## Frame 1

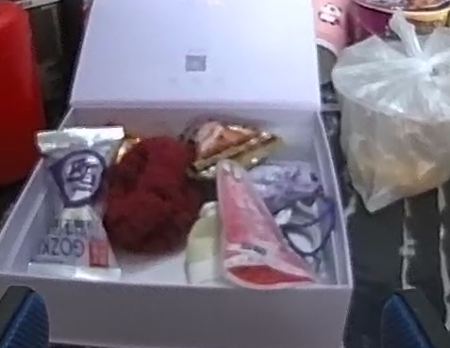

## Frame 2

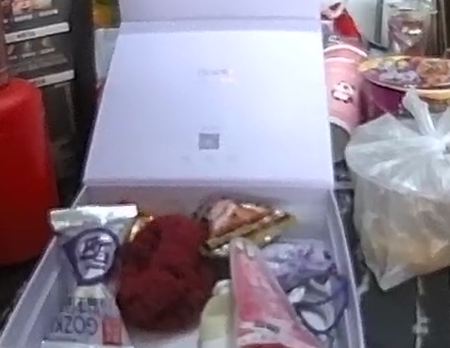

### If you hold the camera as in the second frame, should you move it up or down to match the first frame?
down

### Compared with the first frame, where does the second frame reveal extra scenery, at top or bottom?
top

